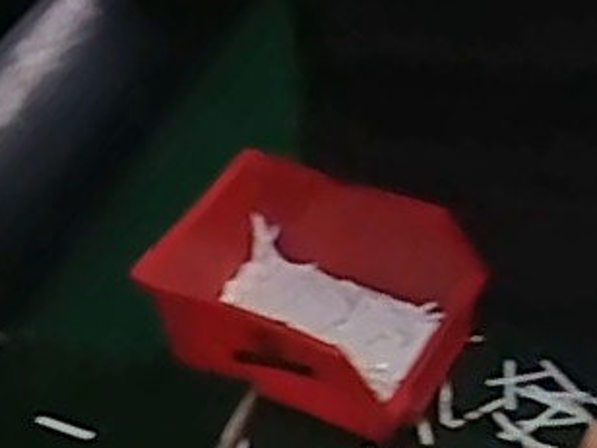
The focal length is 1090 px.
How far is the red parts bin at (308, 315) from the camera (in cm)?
54.0
